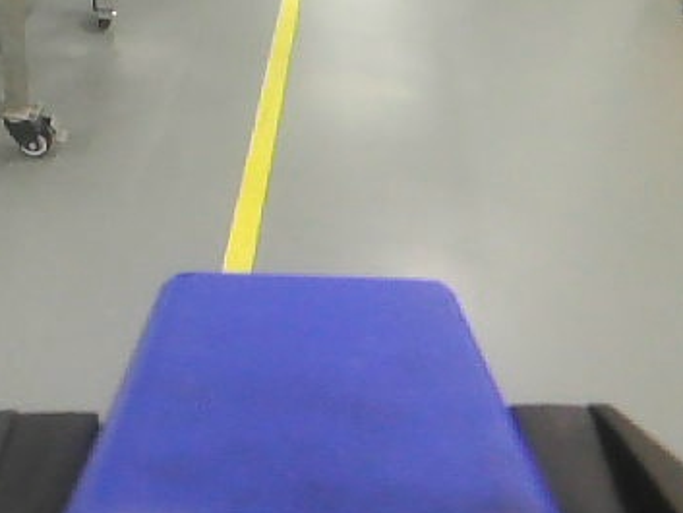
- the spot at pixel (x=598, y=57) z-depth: 2.87 meters
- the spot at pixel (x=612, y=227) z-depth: 2.09 meters
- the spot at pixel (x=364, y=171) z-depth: 2.21 meters
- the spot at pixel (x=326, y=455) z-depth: 0.09 meters
